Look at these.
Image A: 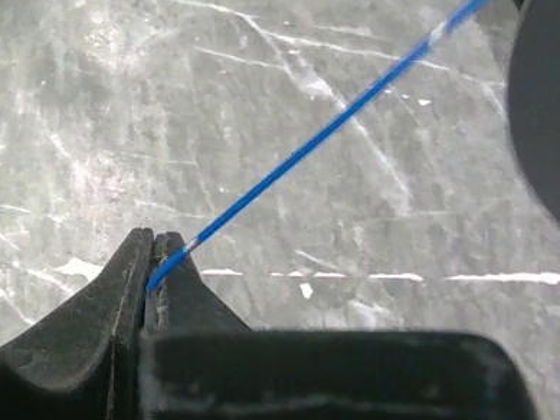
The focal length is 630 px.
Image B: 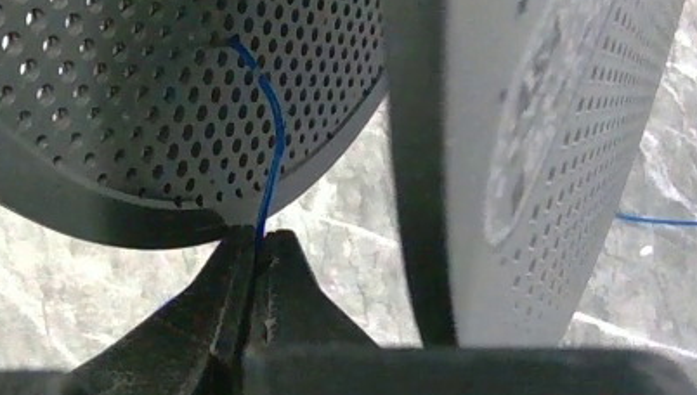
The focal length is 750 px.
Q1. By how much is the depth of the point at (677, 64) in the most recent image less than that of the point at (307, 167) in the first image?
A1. 7.3 cm

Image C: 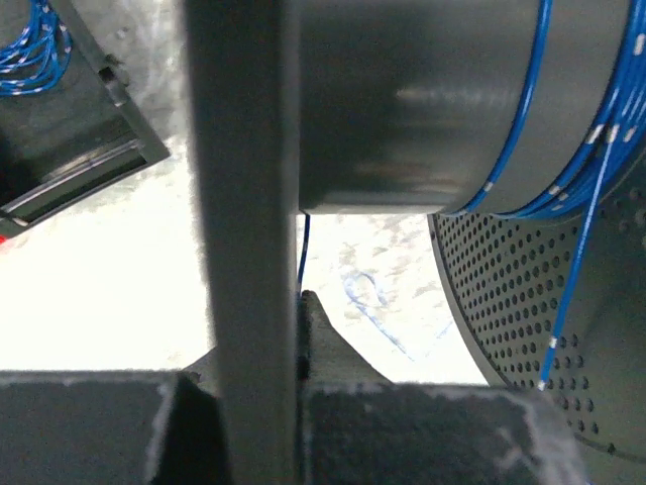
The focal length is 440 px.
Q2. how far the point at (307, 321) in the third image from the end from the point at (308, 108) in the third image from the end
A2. Approximately 12.5 cm

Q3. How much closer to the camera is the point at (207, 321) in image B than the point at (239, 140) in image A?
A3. 28.8 cm

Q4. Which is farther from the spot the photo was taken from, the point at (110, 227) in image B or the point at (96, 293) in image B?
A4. The point at (96, 293) in image B

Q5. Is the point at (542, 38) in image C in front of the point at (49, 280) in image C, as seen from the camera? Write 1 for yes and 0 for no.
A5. 1

